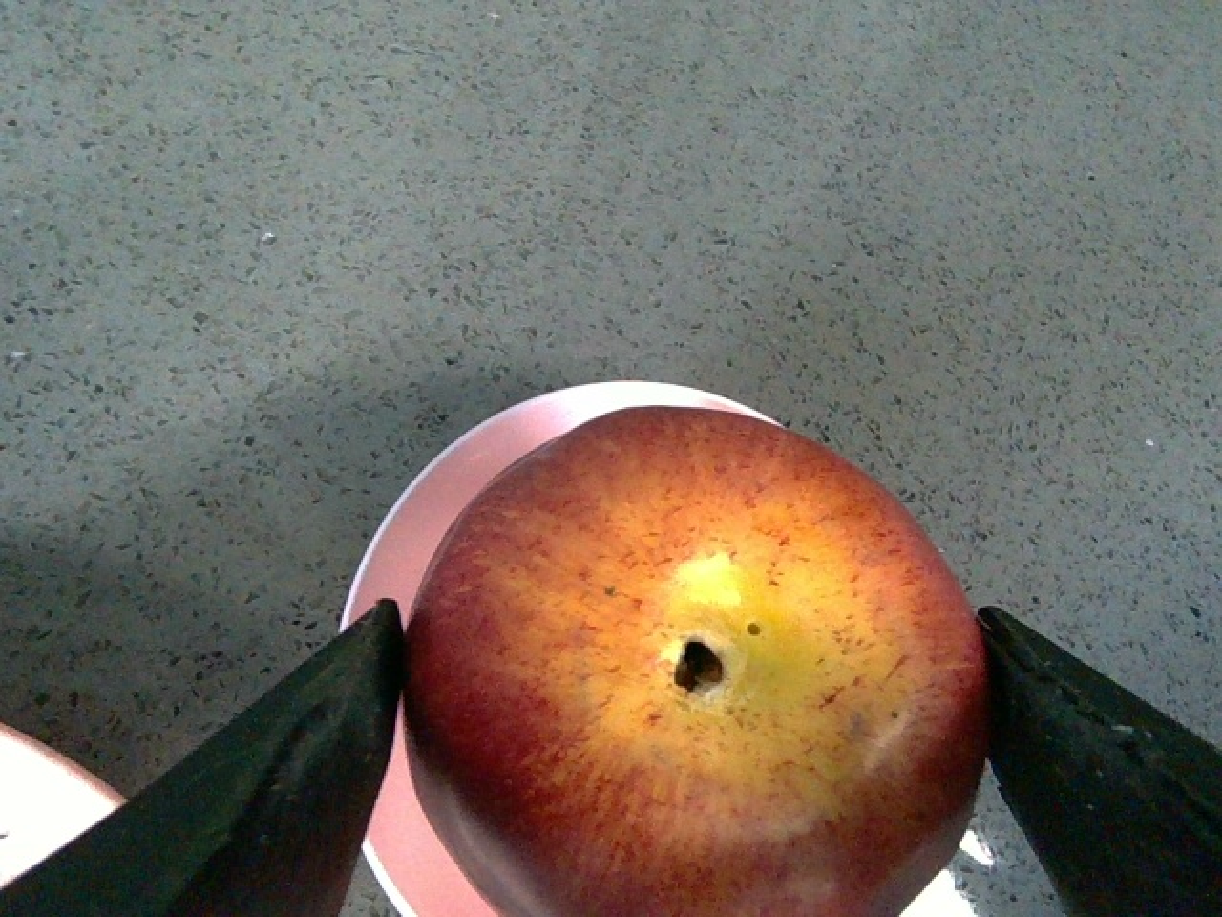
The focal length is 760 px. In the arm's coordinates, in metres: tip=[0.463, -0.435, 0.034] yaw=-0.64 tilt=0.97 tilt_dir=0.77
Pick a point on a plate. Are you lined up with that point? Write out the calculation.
Plate: pixel (52, 801)
Spot straight below the gripper: (676, 630)
Gap right in the image ~ -0.088 m
Gap up in the image ~ -0.022 m
Image right, in the arm's axes = (cos(yaw), sin(yaw)) = (cos(-0.64), sin(-0.64)) = (0.802, -0.597)
Image up, in the arm's axes = (-sin(yaw), cos(yaw)) = (0.597, 0.802)
Move = gap right * image right + gap up * image up = -0.088 * (0.802, -0.597) + (-0.022) * (0.597, 0.802) = (-0.084, 0.035) m
Goal = tip + move = (0.463, -0.435) + (-0.084, 0.035) = (0.379, -0.400) m
Length of the move = sqrt((-0.084)**2 + 0.035**2) = 0.091 m
Lined up (within 0.02 m)? 0.091 >= 0.02, so no
